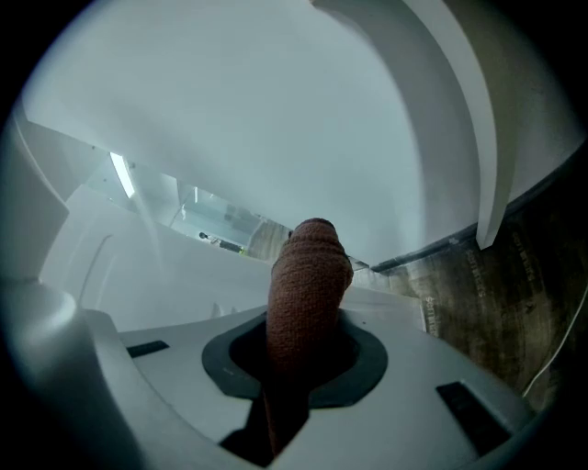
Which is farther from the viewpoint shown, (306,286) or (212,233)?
(212,233)

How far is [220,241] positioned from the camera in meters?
3.696

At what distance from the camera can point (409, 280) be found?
0.468 meters

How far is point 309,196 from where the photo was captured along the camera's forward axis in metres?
0.273

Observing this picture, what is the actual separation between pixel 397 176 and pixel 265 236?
2.583 meters

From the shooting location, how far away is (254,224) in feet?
11.943

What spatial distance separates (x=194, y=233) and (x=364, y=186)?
4.321 m

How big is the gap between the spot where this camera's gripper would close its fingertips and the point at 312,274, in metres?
0.058

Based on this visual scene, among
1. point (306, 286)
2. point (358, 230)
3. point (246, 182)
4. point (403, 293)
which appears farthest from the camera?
point (403, 293)

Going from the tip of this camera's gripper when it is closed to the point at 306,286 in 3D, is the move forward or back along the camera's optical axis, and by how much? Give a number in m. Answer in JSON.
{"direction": "back", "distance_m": 0.045}

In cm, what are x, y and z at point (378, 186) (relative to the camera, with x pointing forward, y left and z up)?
(22.7, -15.0, 9.2)

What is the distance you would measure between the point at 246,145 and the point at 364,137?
0.177 meters

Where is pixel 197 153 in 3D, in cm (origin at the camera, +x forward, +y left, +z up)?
(20.1, 18.0, 15.2)

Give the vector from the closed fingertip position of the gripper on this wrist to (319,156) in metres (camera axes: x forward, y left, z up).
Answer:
(0.091, -0.042, 0.178)

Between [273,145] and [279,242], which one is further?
[279,242]

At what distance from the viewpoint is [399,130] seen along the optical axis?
13.9 centimetres

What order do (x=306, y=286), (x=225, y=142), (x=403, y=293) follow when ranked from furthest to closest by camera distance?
(x=403, y=293)
(x=225, y=142)
(x=306, y=286)

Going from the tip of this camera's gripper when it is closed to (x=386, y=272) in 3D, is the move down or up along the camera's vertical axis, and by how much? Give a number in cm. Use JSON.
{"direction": "down", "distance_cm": 11.6}

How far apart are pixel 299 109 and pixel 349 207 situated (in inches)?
8.00

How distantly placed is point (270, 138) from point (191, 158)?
0.165 m

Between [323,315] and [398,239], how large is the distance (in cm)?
41.4

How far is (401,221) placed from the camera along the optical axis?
29.3cm

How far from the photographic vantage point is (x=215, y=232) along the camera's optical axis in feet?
12.031

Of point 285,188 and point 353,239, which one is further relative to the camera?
point 353,239

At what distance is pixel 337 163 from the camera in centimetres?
20.4

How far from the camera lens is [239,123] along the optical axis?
160 mm

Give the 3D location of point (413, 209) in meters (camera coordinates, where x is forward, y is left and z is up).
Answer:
(0.254, -0.263, 0.060)
